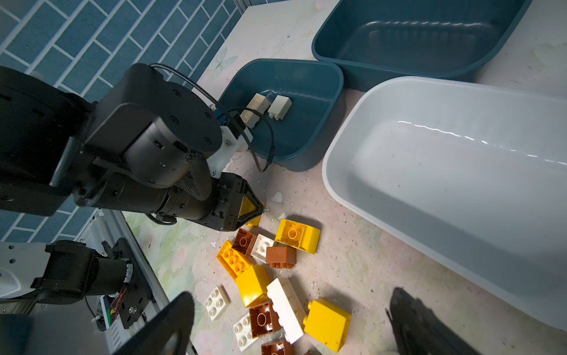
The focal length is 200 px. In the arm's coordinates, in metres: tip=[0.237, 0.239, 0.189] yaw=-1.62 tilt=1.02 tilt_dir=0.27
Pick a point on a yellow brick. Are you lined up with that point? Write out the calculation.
Yellow brick: pixel (327, 321)
Where the gripper would land, going straight down: (353, 297)
Error right in the picture: about -0.024 m
Error up in the picture: about -0.020 m
Picture right, in the arm's axes = (cos(yaw), sin(yaw)) = (cos(-1.62), sin(-1.62)) = (-0.049, -0.999)
Picture up, in the arm's axes = (-sin(yaw), cos(yaw)) = (0.999, -0.049)
Move = error right * picture right + error up * picture up = -0.024 * (-0.049, -0.999) + (-0.020) * (0.999, -0.049) = (-0.019, 0.025) m
Target = tip + move = (0.237, 0.239) + (-0.019, 0.025) = (0.218, 0.264) m
Distance to move = sqrt((-0.019)^2 + 0.025^2) = 0.031 m
Lined up (within 0.02 m)? 0.031 >= 0.02, so no
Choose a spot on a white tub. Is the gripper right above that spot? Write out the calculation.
White tub: pixel (446, 160)
Where the gripper would land, going straight down: (353, 297)
Error right in the picture: about 0.130 m
Error up in the picture: about 0.136 m
Picture right, in the arm's axes = (cos(yaw), sin(yaw)) = (cos(-1.62), sin(-1.62)) = (-0.049, -0.999)
Picture up, in the arm's axes = (-sin(yaw), cos(yaw)) = (0.999, -0.049)
Move = error right * picture right + error up * picture up = 0.130 * (-0.049, -0.999) + 0.136 * (0.999, -0.049) = (0.129, -0.137) m
Target = tip + move = (0.237, 0.239) + (0.129, -0.137) = (0.366, 0.102) m
Distance to move = sqrt(0.129^2 + (-0.137)^2) = 0.188 m
Lined up (within 0.02 m)? 0.188 >= 0.02, so no
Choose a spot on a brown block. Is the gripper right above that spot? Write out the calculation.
Brown block: pixel (280, 255)
Where the gripper would land, going straight down: (353, 297)
Error right in the picture: about -0.079 m
Error up in the picture: about 0.045 m
Picture right, in the arm's axes = (cos(yaw), sin(yaw)) = (cos(-1.62), sin(-1.62)) = (-0.049, -0.999)
Picture up, in the arm's axes = (-sin(yaw), cos(yaw)) = (0.999, -0.049)
Move = error right * picture right + error up * picture up = -0.079 * (-0.049, -0.999) + 0.045 * (0.999, -0.049) = (0.049, 0.077) m
Target = tip + move = (0.237, 0.239) + (0.049, 0.077) = (0.286, 0.316) m
Distance to move = sqrt(0.049^2 + 0.077^2) = 0.091 m
Lined up (within 0.02 m)? 0.091 >= 0.02, so no
